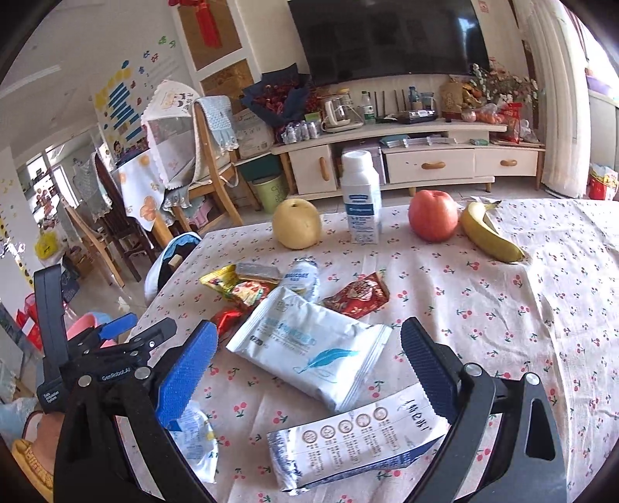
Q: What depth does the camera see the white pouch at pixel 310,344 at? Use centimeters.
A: ~21.6 cm.
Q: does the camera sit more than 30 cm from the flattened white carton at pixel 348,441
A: No.
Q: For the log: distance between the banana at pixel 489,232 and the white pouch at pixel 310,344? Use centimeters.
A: ~27.3 cm.
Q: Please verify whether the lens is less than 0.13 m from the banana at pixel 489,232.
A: No.
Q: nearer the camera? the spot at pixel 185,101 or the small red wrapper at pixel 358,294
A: The small red wrapper at pixel 358,294.
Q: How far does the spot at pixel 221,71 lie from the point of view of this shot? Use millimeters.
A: ~1240 mm.
